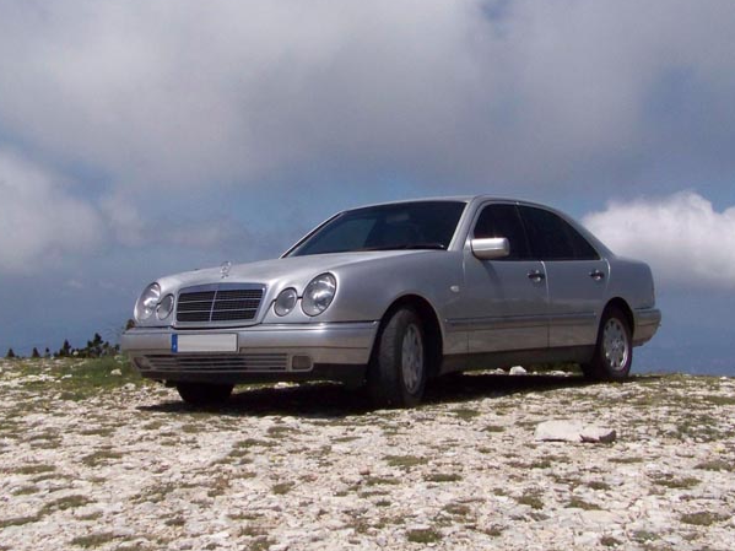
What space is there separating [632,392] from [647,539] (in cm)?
480

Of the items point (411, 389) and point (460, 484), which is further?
point (411, 389)

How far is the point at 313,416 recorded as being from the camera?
24.6 feet

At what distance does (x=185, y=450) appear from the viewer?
20.4 feet

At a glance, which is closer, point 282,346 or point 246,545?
point 246,545

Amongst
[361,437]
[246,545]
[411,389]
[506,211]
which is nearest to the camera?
[246,545]

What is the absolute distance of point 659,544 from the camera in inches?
167

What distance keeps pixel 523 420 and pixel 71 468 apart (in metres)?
2.97

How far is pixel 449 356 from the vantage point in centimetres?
811

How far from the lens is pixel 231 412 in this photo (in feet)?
25.9

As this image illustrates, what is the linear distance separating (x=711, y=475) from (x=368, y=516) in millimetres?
1881

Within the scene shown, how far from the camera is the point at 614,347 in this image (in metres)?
10.2

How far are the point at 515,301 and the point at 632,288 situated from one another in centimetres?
215

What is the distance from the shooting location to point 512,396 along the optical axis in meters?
8.72

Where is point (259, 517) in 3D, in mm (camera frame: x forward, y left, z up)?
(4637, 454, -1018)

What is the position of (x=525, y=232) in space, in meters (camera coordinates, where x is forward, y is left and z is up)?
(9.36, -1.35, 0.37)

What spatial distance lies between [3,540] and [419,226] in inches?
191

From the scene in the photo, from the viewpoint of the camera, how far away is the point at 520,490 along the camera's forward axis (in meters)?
5.07

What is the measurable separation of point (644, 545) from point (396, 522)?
994 millimetres

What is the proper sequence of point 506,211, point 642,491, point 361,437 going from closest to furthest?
point 642,491 < point 361,437 < point 506,211

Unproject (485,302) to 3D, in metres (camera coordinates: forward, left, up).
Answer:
(8.43, -0.91, -0.21)

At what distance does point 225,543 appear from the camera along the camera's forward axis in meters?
4.27
